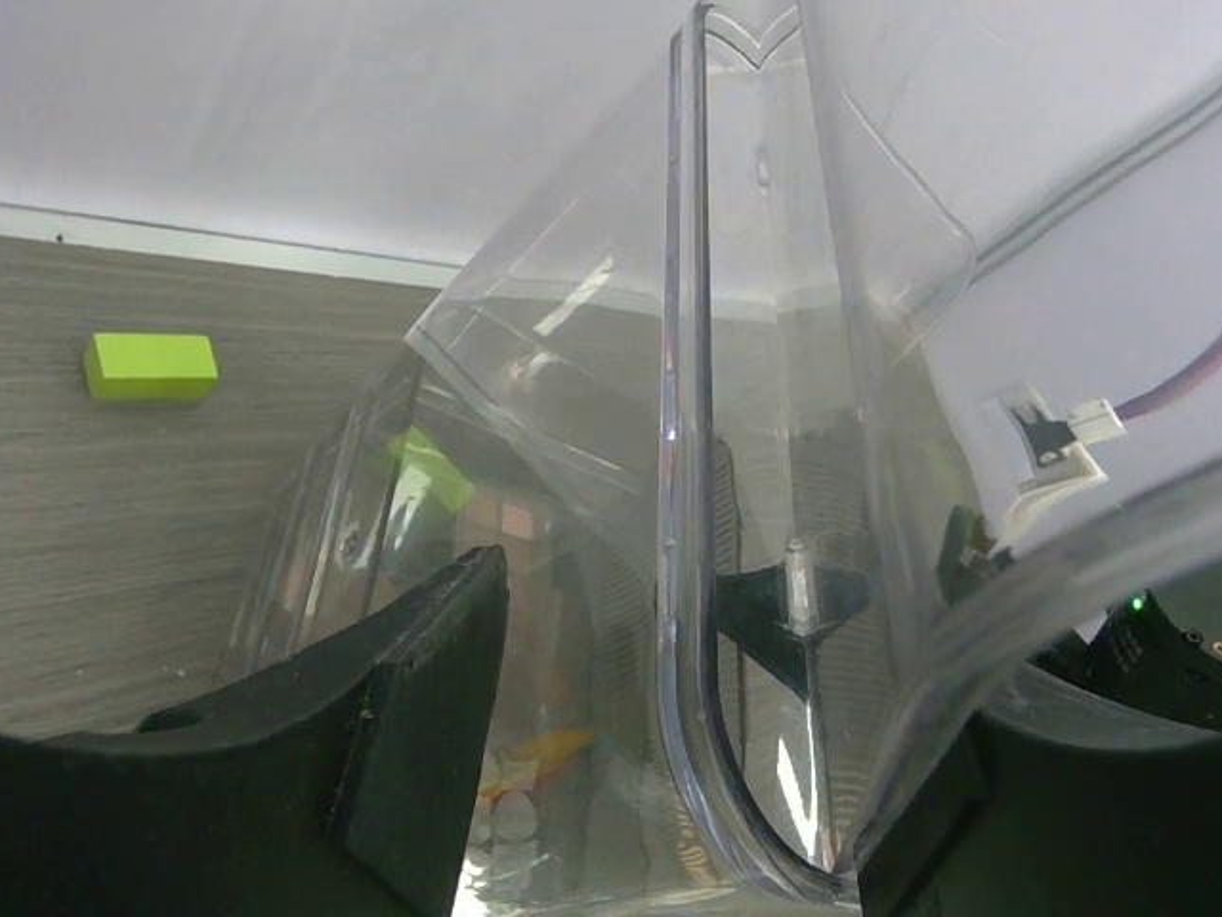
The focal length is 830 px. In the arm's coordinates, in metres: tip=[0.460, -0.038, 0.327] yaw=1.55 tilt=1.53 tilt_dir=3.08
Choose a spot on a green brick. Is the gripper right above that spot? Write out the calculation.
Green brick: at (144, 367)
Where the gripper would land: (195, 849)
Offset right in the image ≈ -0.094 m
Offset up in the image ≈ 0.194 m
Image right, in the arm's axes = (cos(yaw), sin(yaw)) = (cos(1.55), sin(1.55)) = (0.021, 1.000)
Image up, in the arm's axes = (-sin(yaw), cos(yaw)) = (-1.000, 0.021)
Move = offset right * image right + offset up * image up = -0.094 * (0.021, 1.000) + 0.194 * (-1.000, 0.021) = (-0.196, -0.090) m
Target = tip + move = (0.460, -0.038) + (-0.196, -0.090) = (0.264, -0.128) m
Distance to move = sqrt((-0.196)^2 + (-0.090)^2) = 0.216 m
Lined up (within 0.02 m)? 0.216 >= 0.02, so no
